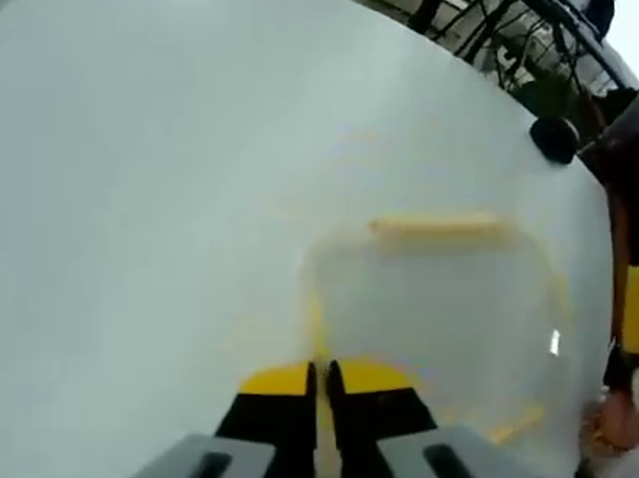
Operator: Check whether pixel x=332, y=209 lies at a greater depth than pixel x=575, y=275.
A. Yes
B. No
Robot: B. No
Operator: Pixel x=78, y=312 is how far from the camera?
A. 7 centimetres
B. 12 centimetres
Robot: B. 12 centimetres
Operator: 50 centimetres: is pixel x=178, y=32 farther than that from the camera?
A. Yes
B. No
Robot: B. No
Operator: What's the z-distance of pixel x=81, y=294 from the camera?
A. 4 centimetres
B. 7 centimetres
C. 13 centimetres
D. 23 centimetres
Robot: C. 13 centimetres
